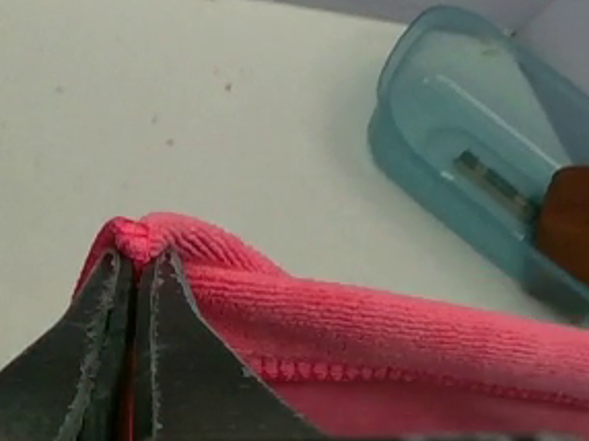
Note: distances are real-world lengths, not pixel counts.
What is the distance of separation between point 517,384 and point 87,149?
1.699 feet

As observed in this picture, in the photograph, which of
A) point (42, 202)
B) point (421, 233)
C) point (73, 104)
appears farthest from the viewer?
point (421, 233)

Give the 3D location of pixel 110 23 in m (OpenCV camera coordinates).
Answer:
(-0.178, -0.190, 0.749)

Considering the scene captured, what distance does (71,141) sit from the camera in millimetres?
658

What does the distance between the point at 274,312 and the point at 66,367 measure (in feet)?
0.244

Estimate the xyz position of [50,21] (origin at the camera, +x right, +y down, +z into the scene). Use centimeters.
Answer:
(-22.7, -18.4, 71.2)

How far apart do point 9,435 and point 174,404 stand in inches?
0.67

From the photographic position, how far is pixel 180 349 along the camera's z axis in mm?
97

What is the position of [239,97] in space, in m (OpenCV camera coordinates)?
(-0.055, -0.121, 0.785)

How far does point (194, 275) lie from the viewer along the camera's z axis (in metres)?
0.150

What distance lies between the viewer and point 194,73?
771 mm

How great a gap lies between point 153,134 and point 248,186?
98 mm

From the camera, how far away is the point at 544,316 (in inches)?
32.93

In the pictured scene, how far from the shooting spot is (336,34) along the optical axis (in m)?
0.919

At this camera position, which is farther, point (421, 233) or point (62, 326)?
point (421, 233)

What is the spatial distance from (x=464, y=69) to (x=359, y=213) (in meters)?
0.259

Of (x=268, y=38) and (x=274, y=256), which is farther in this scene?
(x=268, y=38)

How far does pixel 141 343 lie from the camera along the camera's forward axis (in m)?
0.102

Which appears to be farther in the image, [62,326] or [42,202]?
[42,202]

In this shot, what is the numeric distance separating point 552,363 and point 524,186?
2.410 ft

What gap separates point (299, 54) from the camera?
86.5 cm

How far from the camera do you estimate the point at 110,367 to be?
0.306 feet

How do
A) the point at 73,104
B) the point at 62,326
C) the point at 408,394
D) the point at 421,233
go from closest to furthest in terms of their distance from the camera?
the point at 62,326, the point at 408,394, the point at 73,104, the point at 421,233
